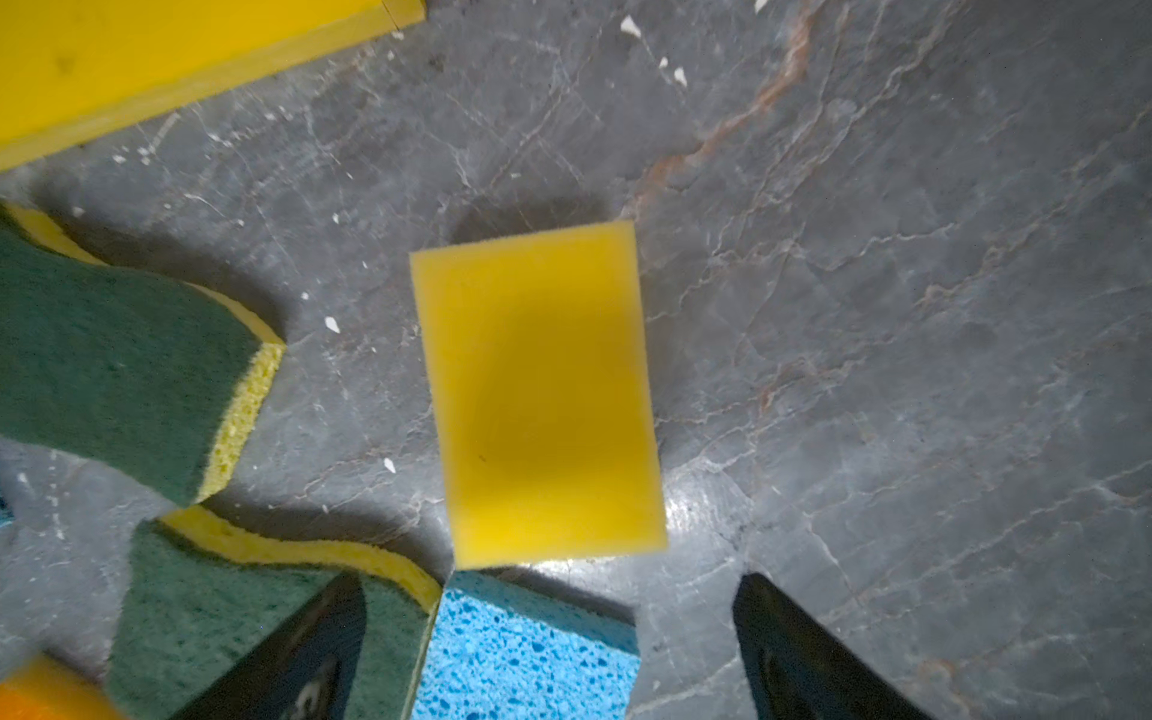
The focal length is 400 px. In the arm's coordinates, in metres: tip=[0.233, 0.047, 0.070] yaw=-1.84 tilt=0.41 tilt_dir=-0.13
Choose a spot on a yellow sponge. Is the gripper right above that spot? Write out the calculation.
Yellow sponge: pixel (530, 306)
Where the gripper would land: (552, 521)
Error right in the image: about -0.007 m
Error up in the image: about 0.063 m
Image right, in the arm's axes = (cos(yaw), sin(yaw)) = (cos(-1.84), sin(-1.84)) = (-0.266, -0.964)
Image up, in the arm's axes = (-sin(yaw), cos(yaw)) = (0.964, -0.266)
Move = error right * image right + error up * image up = -0.007 * (-0.266, -0.964) + 0.063 * (0.964, -0.266) = (0.063, -0.010) m
Target = tip + move = (0.233, 0.047) + (0.063, -0.010) = (0.296, 0.037) m
Distance to move = sqrt(0.063^2 + (-0.010)^2) = 0.064 m
Lined up (within 0.02 m)? 0.064 >= 0.02, so no
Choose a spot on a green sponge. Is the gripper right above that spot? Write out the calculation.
Green sponge: pixel (138, 363)
Where the gripper would land: (552, 521)
Error right in the image: about -0.143 m
Error up in the image: about 0.047 m
Image right, in the arm's axes = (cos(yaw), sin(yaw)) = (cos(-1.84), sin(-1.84)) = (-0.266, -0.964)
Image up, in the arm's axes = (-sin(yaw), cos(yaw)) = (0.964, -0.266)
Move = error right * image right + error up * image up = -0.143 * (-0.266, -0.964) + 0.047 * (0.964, -0.266) = (0.083, 0.125) m
Target = tip + move = (0.233, 0.047) + (0.083, 0.125) = (0.316, 0.172) m
Distance to move = sqrt(0.083^2 + 0.125^2) = 0.150 m
Lined up (within 0.02 m)? 0.150 >= 0.02, so no
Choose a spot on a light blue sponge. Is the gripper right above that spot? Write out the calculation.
Light blue sponge: pixel (525, 656)
Where the gripper would land: (552, 521)
Error right in the image: about -0.011 m
Error up in the image: about -0.055 m
Image right, in the arm's axes = (cos(yaw), sin(yaw)) = (cos(-1.84), sin(-1.84)) = (-0.266, -0.964)
Image up, in the arm's axes = (-sin(yaw), cos(yaw)) = (0.964, -0.266)
Move = error right * image right + error up * image up = -0.011 * (-0.266, -0.964) + (-0.055) * (0.964, -0.266) = (-0.050, 0.025) m
Target = tip + move = (0.233, 0.047) + (-0.050, 0.025) = (0.183, 0.072) m
Distance to move = sqrt((-0.050)^2 + 0.025^2) = 0.056 m
Lined up (within 0.02 m)? 0.056 >= 0.02, so no
